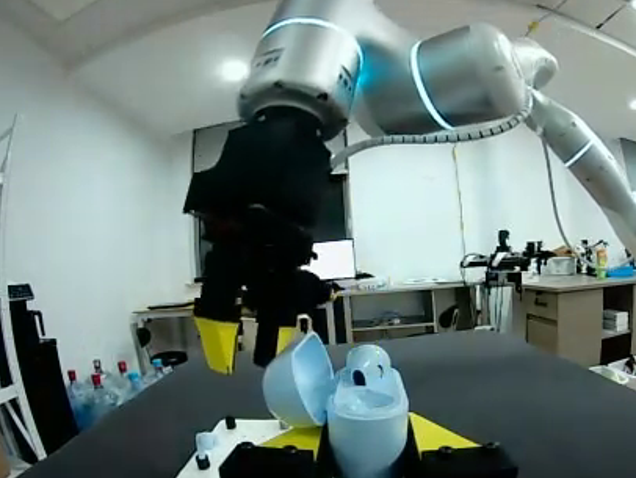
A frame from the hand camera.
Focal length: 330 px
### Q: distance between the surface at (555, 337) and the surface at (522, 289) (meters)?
0.41 m

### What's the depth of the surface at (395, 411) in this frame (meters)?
0.08 m

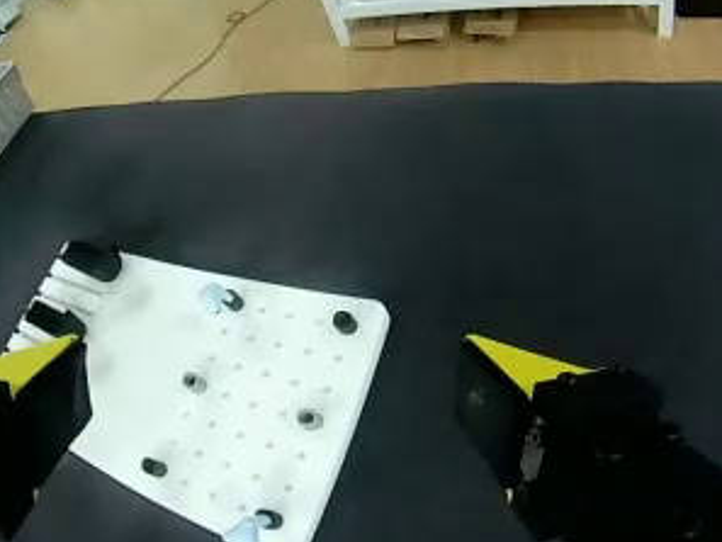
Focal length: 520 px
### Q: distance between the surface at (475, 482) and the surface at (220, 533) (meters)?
0.14 m

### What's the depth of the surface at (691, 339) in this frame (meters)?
0.24 m

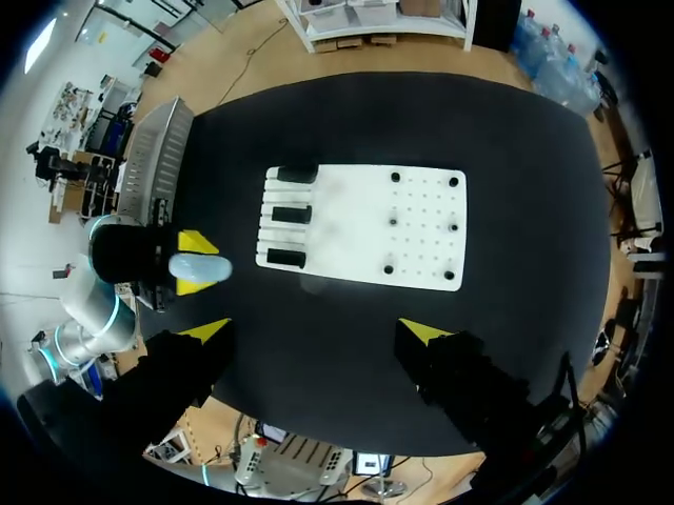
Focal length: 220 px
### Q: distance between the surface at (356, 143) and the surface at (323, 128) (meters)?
0.06 m

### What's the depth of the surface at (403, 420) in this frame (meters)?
0.26 m

